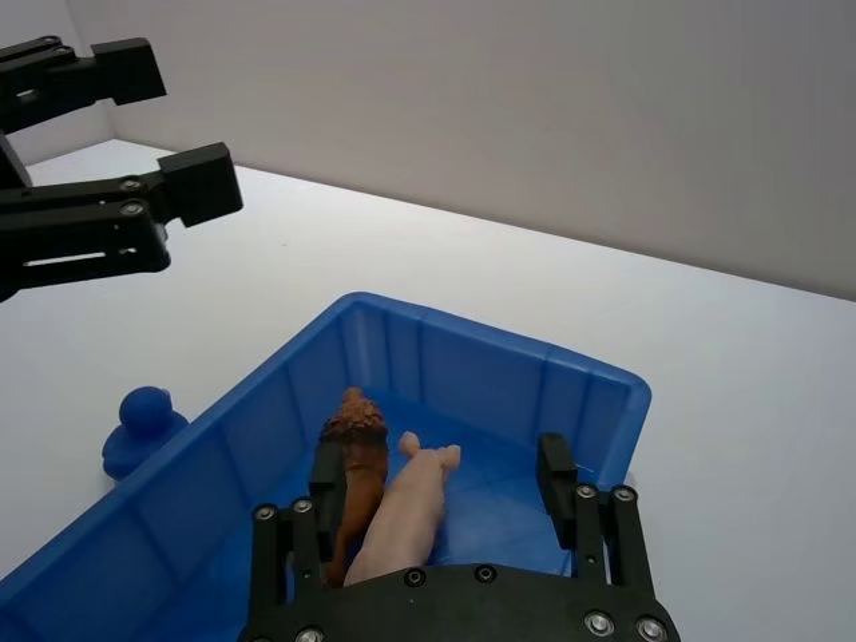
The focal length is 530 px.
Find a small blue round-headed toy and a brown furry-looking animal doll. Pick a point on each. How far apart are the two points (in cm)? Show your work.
Small blue round-headed toy: pixel (141, 425), depth ~ 29.1 cm
Brown furry-looking animal doll: pixel (357, 454), depth ~ 23.4 cm
Difference across the image ~ 12.8 cm
Depth difference = 29.1 - 23.4 = 5.7 cm
Total distance = sqrt(difference across the image**2 + depth difference**2) = sqrt(12.8**2 + 5.7**2) = 14.0 cm
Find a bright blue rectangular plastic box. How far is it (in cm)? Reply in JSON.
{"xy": [498, 339], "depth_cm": 27.6}
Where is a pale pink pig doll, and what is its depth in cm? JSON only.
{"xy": [417, 499], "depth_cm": 22.6}
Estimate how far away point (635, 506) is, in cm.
14.5
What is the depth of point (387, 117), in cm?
53.8
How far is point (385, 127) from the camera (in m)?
0.546
